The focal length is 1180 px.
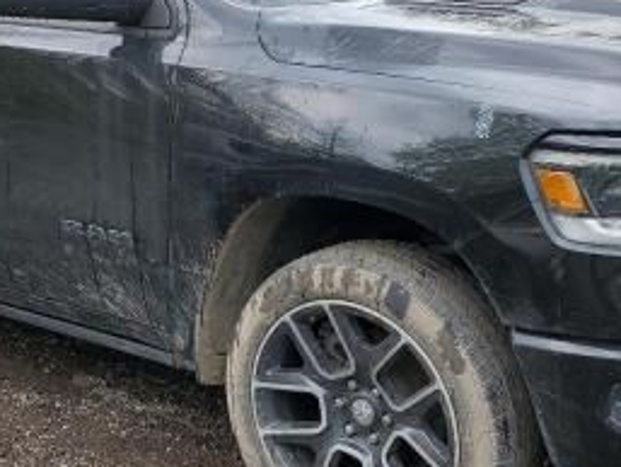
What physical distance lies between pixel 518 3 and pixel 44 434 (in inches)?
79.0

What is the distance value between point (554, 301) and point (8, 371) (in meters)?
2.46

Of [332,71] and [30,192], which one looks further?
[30,192]

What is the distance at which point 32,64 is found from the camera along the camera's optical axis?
345 cm

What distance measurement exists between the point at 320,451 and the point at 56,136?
1193 millimetres

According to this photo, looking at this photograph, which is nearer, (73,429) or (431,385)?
(431,385)

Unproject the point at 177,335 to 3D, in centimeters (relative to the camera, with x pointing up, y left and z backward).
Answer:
(-29, 38, -335)

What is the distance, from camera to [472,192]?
263cm

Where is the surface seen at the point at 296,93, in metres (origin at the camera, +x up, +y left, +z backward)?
(0.35, 0.04, -2.91)

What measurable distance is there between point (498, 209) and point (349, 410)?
73 centimetres

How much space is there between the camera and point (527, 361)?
265cm

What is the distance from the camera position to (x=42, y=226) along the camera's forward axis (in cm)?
353

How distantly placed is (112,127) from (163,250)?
1.23 feet

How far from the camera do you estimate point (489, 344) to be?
276 centimetres

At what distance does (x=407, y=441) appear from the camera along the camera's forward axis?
2917 millimetres

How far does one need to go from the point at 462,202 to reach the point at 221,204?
28.5 inches

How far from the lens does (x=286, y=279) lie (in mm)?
3017

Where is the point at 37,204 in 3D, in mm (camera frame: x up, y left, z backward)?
(88, 824, -3523)

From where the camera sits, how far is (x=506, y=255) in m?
2.61

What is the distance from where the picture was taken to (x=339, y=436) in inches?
120
